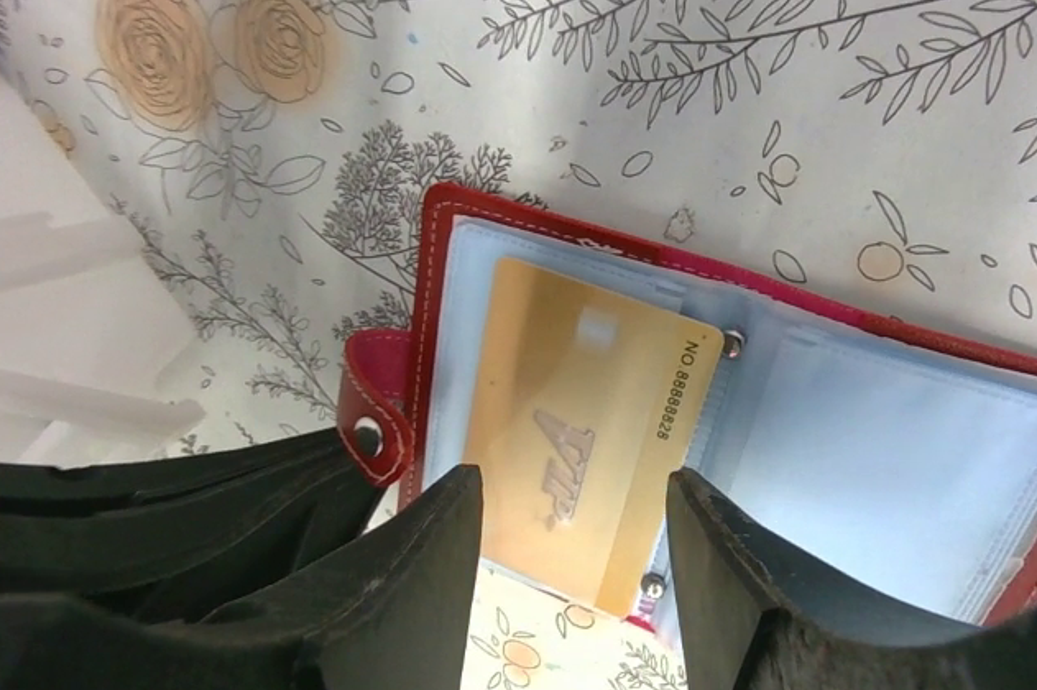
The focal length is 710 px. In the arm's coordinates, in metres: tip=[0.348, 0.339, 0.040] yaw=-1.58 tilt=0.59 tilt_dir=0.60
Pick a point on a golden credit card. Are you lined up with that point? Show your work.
Golden credit card: at (597, 363)
Where the gripper would land: (605, 443)
Error right in the picture ≈ -0.002 m
Error up in the picture ≈ 0.020 m
Picture right, in the arm's axes = (cos(yaw), sin(yaw)) = (cos(-1.58), sin(-1.58)) = (-0.009, -1.000)
Picture up, in the arm's axes = (-sin(yaw), cos(yaw)) = (1.000, -0.009)
Move = error right * picture right + error up * picture up = -0.002 * (-0.009, -1.000) + 0.020 * (1.000, -0.009) = (0.020, 0.002) m
New position = tip + move = (0.348, 0.339) + (0.020, 0.002) = (0.368, 0.341) m
Length of the move = sqrt(0.020^2 + 0.002^2) = 0.02010 m
Lined up (within 0.02 m)? 0.02010 >= 0.02, so no
